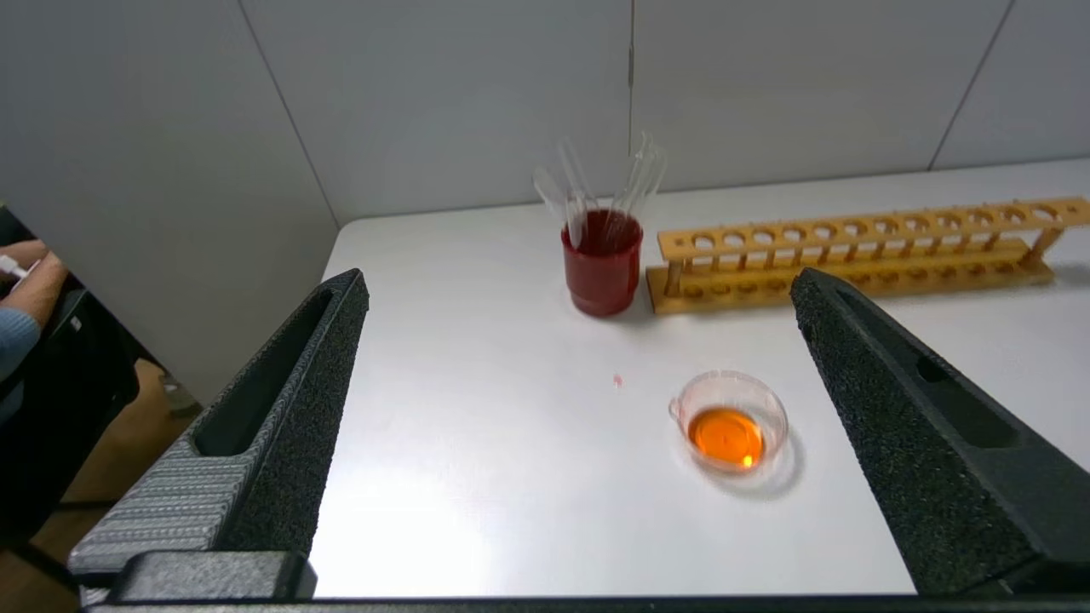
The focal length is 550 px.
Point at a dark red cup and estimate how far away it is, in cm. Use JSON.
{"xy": [603, 262], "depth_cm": 52.9}
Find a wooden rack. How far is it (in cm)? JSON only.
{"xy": [940, 258], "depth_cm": 57.9}
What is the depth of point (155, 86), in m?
0.633
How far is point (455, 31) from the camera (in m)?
0.593
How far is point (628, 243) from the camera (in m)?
0.570
